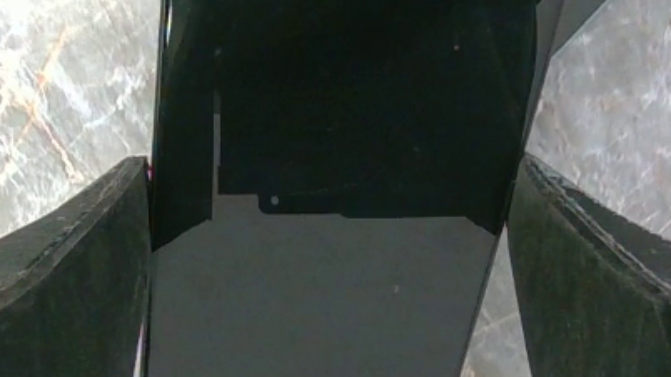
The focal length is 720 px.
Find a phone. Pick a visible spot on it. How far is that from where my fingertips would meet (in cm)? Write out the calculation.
Where the fingertips would meet: pixel (334, 170), depth ≈ 15.0 cm
Phone: pixel (353, 69), depth ≈ 13.2 cm
Forward = object depth − fingertip depth = 13.2 − 15.0 = -1.8 cm
Right of the fingertips ≈ 0.4 cm
Down from the fingertips ≈ -2.0 cm
Distance = √(forward² + right² + down²) = √((-1.8)² + 0.4² + (-2.0)²) = 2.7 cm
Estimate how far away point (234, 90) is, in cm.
13.2
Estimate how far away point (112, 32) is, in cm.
23.8
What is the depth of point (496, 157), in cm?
14.0
